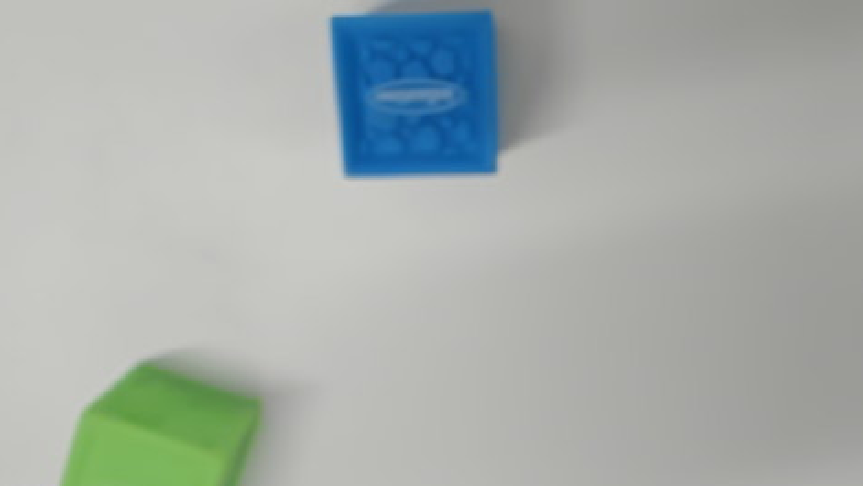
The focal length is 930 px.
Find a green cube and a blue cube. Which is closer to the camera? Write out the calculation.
Green cube: pixel (160, 444), depth ~ 34.6 cm
Blue cube: pixel (416, 72), depth ~ 31.4 cm
Depths: 31.4 < 34.6
Closer to the camera: blue cube
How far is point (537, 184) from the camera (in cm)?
37.1
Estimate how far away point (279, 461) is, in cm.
40.1
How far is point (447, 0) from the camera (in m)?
0.355
